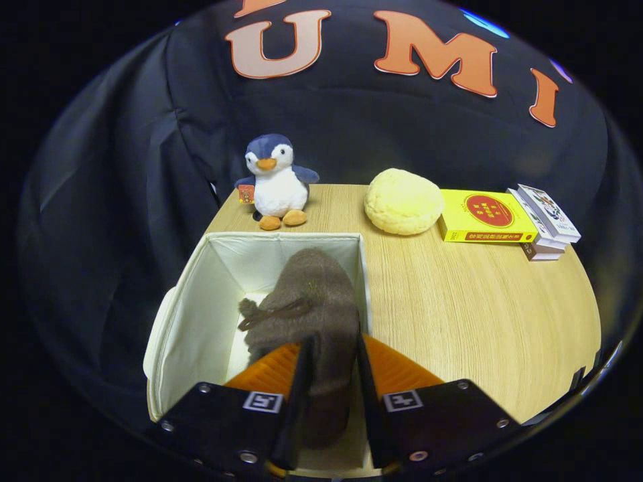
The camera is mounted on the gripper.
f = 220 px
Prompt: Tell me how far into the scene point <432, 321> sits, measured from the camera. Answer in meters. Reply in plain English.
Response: Looking through the camera, point <432, 321> is about 0.302 meters away.

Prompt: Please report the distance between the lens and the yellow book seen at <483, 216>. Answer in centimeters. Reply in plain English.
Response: The yellow book seen at <483, 216> lies at roughly 41.1 centimeters from the camera.

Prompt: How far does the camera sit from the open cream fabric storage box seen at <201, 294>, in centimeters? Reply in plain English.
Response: Seen from the camera, the open cream fabric storage box seen at <201, 294> lies at a depth of 22.5 centimeters.

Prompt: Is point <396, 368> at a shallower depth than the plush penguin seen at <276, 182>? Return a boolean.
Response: true

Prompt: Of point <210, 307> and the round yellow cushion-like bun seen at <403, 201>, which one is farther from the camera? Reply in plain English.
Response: Seen from the camera, of the round yellow cushion-like bun seen at <403, 201> and point <210, 307> the further one is the round yellow cushion-like bun seen at <403, 201>.

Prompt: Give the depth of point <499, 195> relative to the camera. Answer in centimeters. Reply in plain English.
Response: The camera is separated from point <499, 195> by 45.3 centimeters.

